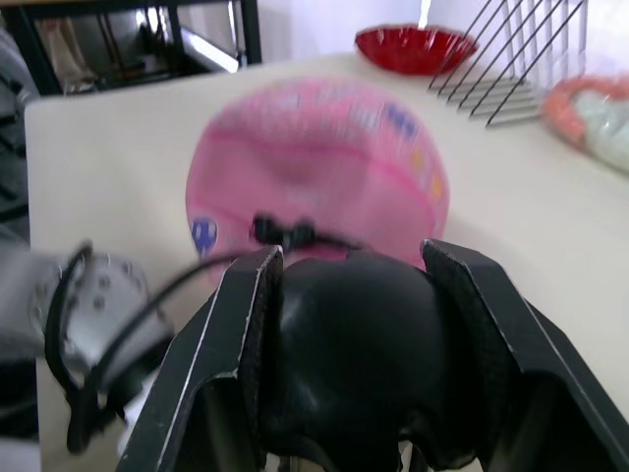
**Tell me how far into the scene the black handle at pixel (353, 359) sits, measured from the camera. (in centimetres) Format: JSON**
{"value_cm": 6.3}

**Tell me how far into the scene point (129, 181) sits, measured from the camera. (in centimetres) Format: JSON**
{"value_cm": 43.5}

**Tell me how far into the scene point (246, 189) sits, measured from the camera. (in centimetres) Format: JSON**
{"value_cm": 23.0}

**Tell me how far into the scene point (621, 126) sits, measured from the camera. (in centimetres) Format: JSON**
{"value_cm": 44.9}

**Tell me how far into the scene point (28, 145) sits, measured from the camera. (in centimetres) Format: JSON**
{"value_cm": 49.7}

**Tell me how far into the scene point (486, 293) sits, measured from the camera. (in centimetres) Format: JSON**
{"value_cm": 6.5}

